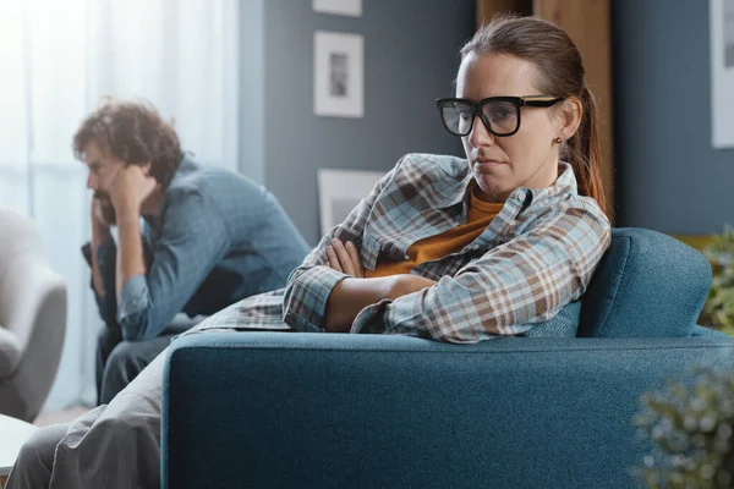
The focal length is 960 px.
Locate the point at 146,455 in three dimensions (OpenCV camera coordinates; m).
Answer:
(-0.35, 0.34, 1.53)

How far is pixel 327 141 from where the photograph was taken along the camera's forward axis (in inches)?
191

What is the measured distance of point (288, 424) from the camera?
1.33 meters

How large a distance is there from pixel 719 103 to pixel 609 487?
9.14 feet

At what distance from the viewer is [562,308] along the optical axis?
1567 mm

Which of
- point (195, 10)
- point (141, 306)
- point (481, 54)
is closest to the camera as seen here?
point (481, 54)

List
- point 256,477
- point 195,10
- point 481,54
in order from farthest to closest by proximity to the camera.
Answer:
point 195,10, point 481,54, point 256,477

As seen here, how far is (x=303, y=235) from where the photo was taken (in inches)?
189

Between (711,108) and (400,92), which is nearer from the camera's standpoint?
(711,108)

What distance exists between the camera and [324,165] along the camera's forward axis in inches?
190

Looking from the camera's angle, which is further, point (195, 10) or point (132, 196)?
point (195, 10)

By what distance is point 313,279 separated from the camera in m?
1.71

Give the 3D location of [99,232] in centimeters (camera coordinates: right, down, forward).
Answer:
(-94, -4, 338)

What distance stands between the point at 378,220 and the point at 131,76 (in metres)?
2.94

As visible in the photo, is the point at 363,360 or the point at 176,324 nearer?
the point at 363,360

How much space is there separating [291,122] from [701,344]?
3.48m

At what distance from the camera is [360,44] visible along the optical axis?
4898 mm

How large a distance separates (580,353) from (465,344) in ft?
0.56

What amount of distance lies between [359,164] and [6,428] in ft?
10.0

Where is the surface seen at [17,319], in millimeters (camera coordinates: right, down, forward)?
(-1172, 252, 3227)

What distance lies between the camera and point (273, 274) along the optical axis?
2.98m

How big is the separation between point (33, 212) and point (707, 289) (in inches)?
135

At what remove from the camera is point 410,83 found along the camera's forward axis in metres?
5.05
